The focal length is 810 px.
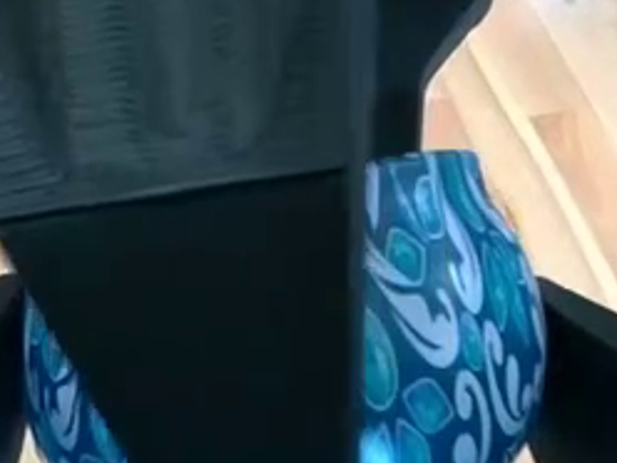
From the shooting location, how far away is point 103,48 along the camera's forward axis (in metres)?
0.05

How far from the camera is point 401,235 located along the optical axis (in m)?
0.08

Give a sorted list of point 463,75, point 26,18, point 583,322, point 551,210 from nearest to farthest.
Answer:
point 26,18
point 583,322
point 551,210
point 463,75

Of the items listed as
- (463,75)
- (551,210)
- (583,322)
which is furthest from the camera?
(463,75)

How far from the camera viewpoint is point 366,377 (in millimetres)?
76

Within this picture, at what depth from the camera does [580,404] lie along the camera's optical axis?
9.1 cm

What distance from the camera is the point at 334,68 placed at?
5.4cm

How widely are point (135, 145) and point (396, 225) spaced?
0.03 metres

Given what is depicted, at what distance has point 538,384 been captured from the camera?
9.1 centimetres

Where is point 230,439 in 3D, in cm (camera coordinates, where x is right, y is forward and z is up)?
(-0.6, 6.3, -1.6)

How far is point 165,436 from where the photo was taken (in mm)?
63

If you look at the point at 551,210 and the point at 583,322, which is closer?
the point at 583,322

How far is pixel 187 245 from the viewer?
0.186 feet

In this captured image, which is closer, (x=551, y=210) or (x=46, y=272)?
(x=46, y=272)

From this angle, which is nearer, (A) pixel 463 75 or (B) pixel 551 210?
(B) pixel 551 210

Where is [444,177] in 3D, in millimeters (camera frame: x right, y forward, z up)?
(14, 86, 6)

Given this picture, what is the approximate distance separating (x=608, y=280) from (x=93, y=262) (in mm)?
480

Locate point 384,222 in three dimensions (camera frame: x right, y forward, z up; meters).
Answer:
(0.007, 0.080, 0.001)

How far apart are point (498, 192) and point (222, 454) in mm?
470

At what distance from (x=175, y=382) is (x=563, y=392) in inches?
1.99

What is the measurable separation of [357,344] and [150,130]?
0.02 meters

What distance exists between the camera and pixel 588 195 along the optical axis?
0.53m

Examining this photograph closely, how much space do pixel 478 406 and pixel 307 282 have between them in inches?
1.24
